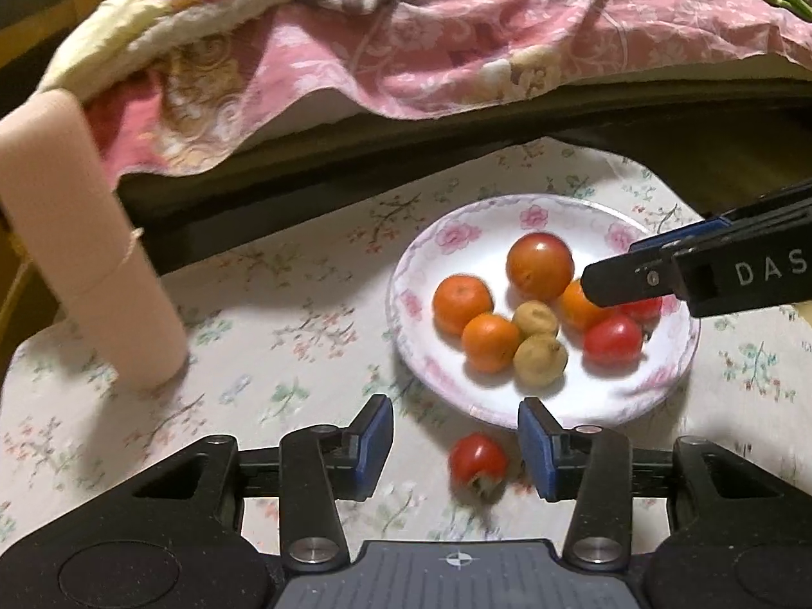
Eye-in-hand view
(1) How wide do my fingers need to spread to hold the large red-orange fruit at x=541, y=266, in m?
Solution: About 0.041 metres.
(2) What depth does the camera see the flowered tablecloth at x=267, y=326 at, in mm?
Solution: Close to 299 millimetres.
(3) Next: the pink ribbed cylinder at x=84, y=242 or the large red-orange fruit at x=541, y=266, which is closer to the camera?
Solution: Should be the pink ribbed cylinder.
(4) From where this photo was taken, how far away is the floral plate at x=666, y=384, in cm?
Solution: It's roughly 22.4 centimetres from the lens.
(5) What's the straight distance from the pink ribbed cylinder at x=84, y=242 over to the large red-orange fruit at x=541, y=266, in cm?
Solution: About 24.9 centimetres, straight-line.
